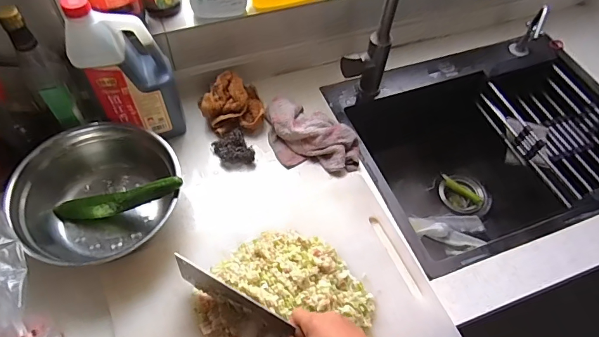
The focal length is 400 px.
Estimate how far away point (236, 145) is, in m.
0.741
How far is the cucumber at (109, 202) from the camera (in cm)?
65.0
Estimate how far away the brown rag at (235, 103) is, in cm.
78.0
